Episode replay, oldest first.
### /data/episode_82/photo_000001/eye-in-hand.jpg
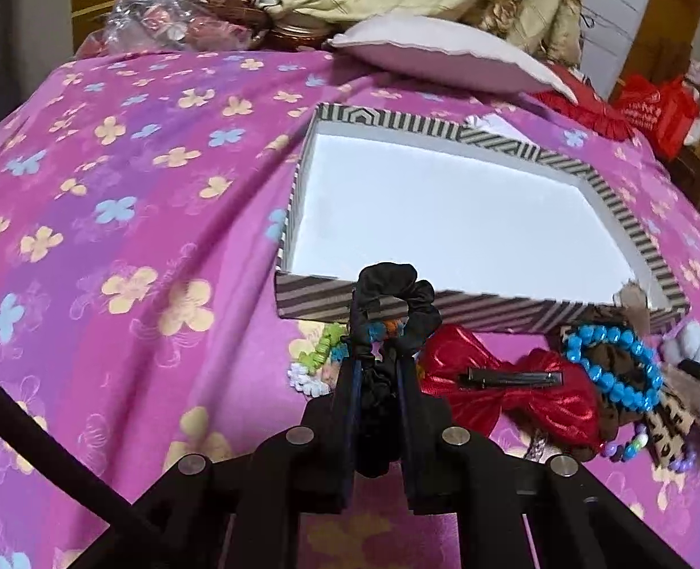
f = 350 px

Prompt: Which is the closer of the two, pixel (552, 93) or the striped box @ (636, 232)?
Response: It's the striped box @ (636, 232).

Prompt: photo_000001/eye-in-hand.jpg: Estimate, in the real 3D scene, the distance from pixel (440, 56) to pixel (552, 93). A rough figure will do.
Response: It's about 373 millimeters.

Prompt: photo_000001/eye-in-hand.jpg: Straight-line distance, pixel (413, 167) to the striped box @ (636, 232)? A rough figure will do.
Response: roughly 243 millimeters

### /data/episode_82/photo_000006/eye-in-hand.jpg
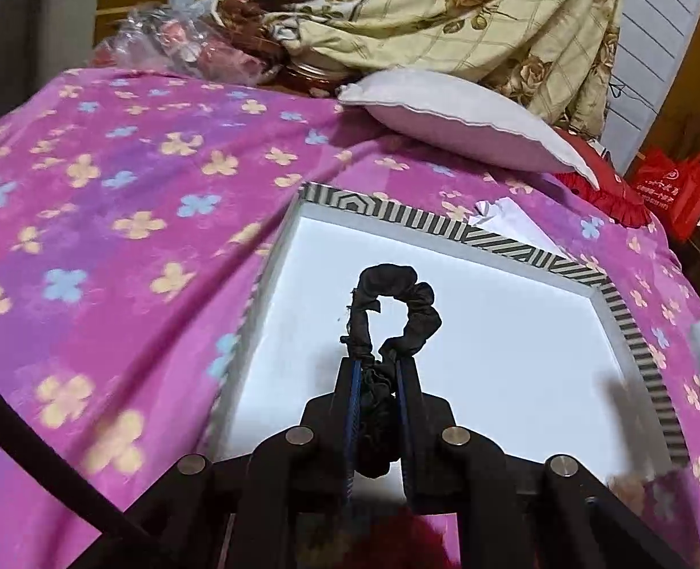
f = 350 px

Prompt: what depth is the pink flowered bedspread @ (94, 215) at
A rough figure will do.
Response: It's about 241 millimeters away.

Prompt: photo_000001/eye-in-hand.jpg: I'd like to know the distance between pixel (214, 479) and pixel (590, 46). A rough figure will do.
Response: Looks like 1504 millimeters.

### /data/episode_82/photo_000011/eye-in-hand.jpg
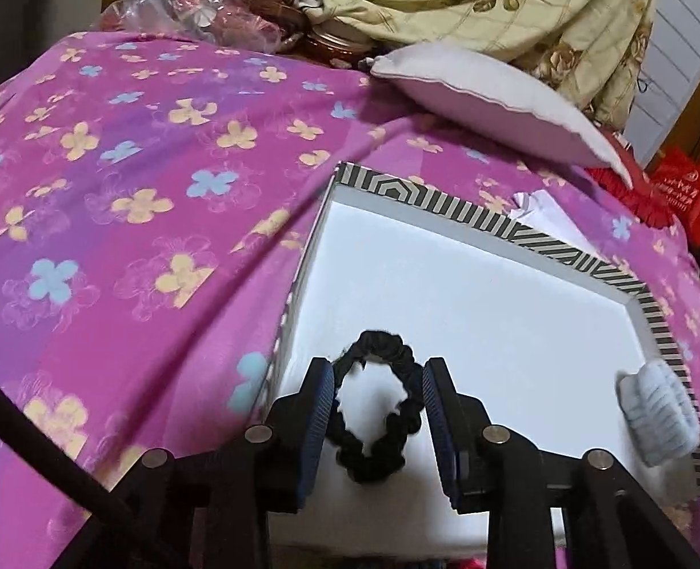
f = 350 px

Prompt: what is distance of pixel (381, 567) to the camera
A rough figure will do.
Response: Looks like 105 millimeters.

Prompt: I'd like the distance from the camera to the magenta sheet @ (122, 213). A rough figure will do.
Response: Roughly 200 millimeters.

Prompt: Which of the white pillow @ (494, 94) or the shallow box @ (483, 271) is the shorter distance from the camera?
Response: The shallow box is closest.

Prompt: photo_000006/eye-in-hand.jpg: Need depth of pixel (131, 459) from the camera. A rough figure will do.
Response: Pixel (131, 459) sits about 132 millimeters away.

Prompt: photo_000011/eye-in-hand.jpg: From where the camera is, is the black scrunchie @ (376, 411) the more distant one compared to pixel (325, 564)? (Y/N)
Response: Y.

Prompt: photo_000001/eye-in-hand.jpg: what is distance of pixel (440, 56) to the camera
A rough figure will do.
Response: 422 millimeters or so.

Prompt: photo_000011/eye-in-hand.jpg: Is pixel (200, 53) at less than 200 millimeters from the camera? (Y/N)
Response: N.

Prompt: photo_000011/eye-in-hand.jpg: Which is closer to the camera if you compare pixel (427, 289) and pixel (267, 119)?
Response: pixel (427, 289)

